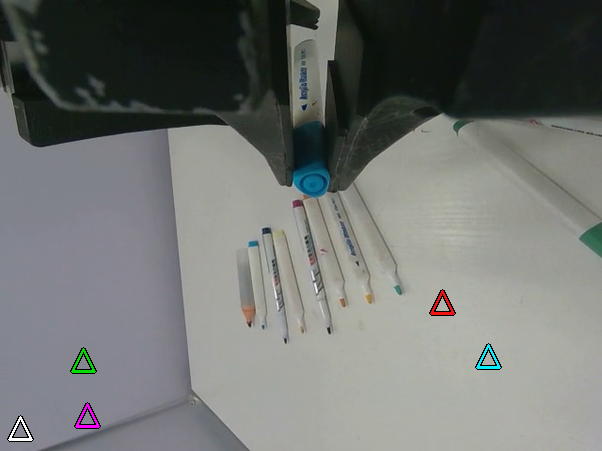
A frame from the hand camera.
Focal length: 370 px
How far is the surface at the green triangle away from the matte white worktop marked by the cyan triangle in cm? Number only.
71.0
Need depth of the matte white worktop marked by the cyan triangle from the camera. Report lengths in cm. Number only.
22.7
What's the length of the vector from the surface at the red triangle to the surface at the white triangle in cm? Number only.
74.2
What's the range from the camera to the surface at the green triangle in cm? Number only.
68.0
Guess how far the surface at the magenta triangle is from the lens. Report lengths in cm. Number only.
68.3
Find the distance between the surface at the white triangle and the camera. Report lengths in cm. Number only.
62.2
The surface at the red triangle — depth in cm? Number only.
25.1
